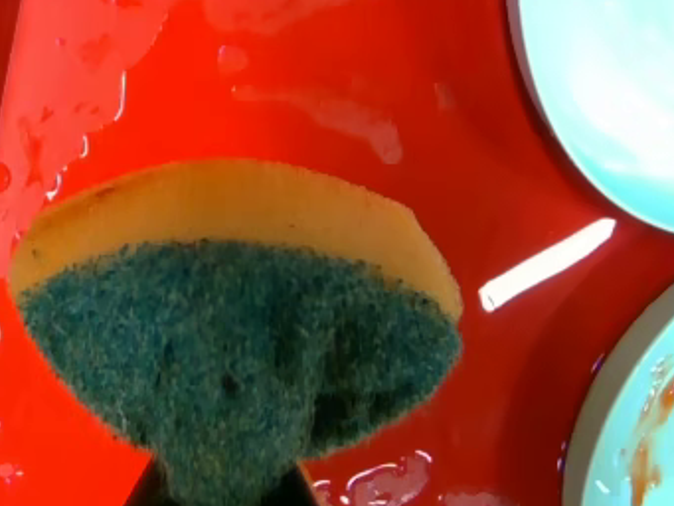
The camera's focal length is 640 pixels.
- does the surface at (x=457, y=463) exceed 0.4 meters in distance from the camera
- nope
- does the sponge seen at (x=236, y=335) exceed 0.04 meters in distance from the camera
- yep
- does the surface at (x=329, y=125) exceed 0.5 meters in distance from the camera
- nope
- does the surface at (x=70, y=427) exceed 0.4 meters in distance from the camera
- nope
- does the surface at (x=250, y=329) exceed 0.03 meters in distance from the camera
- yep
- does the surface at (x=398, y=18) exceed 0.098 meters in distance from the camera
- yep
